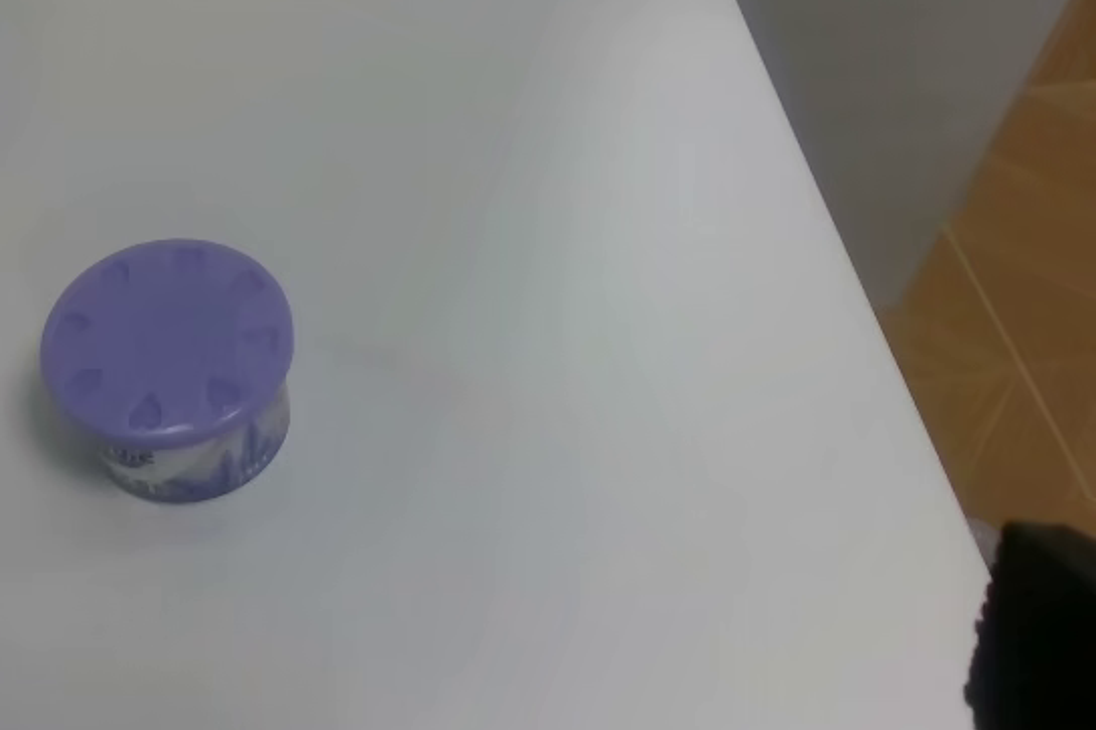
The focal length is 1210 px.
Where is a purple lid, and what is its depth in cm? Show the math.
Pixel: (166, 345)
Edges: (41, 344), (291, 344)
Span in pixels = 291 - 41 = 250 px
Actual span ~ 7.6 cm
Depth = focal length * actual span / span in pixels = 1210 * 7.6 / 250 = 36.8 cm
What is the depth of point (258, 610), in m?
0.39
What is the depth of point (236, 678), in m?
0.37
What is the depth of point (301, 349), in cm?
44.9
